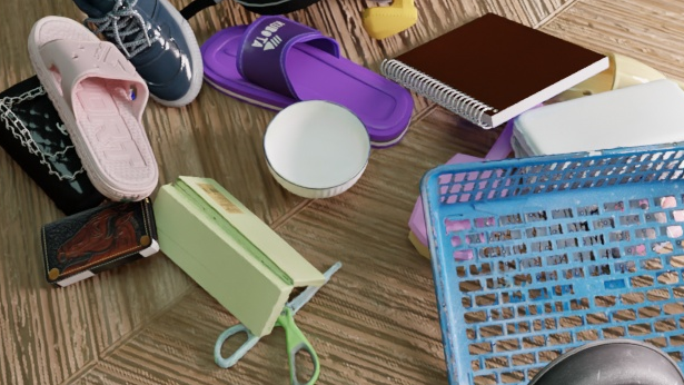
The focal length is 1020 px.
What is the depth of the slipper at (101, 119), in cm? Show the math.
Edge pixels: (53, 15), (146, 198)
Actual span across the line of sight ≈ 21.6 cm
Apparent span = √((146 - 53)² + (198 - 15)²) = 205 px
Depth = focal length × actual span / apparent span = 1020 × 21.6 / 205 = 107.5 cm
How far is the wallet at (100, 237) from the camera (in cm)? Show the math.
Edge pixels: (43, 260), (154, 219)
Actual span across the line of sight ≈ 12.4 cm
Apparent span = √((154 - 43)² + (260 - 219)²) = 118 px
Depth = focal length × actual span / apparent span = 1020 × 12.4 / 118 = 107.2 cm
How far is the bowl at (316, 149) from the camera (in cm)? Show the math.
Edge pixels: (263, 149), (370, 149)
Actual span across the line of sight ≈ 11.9 cm
Apparent span = 370 - 263 = 107 px
Depth = focal length × actual span / apparent span = 1020 × 11.9 / 107 = 113.4 cm
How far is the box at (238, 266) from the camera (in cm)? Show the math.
Edge pixels: (159, 188), (288, 302)
Actual span across the line of sight ≈ 18.1 cm
Apparent span = √((288 - 159)² + (302 - 188)²) = 172 px
Depth = focal length × actual span / apparent span = 1020 × 18.1 / 172 = 107.3 cm
